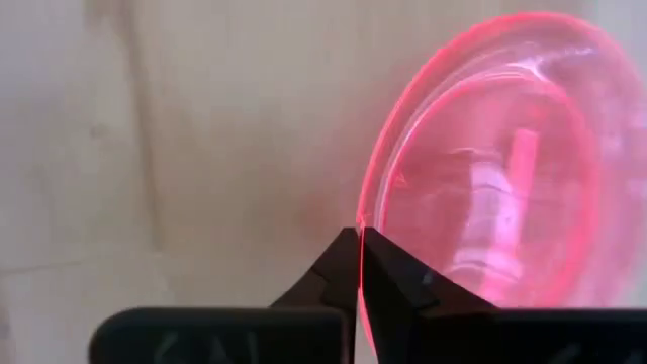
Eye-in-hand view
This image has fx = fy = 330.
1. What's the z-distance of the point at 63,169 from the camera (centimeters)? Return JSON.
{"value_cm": 9.8}
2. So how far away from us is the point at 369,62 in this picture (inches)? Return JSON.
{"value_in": 4.7}
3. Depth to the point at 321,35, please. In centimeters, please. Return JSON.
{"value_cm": 11.3}
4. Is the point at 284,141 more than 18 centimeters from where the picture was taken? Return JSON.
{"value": false}
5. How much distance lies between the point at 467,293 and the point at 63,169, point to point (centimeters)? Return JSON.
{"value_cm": 11.5}
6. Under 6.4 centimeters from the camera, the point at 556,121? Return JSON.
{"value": false}
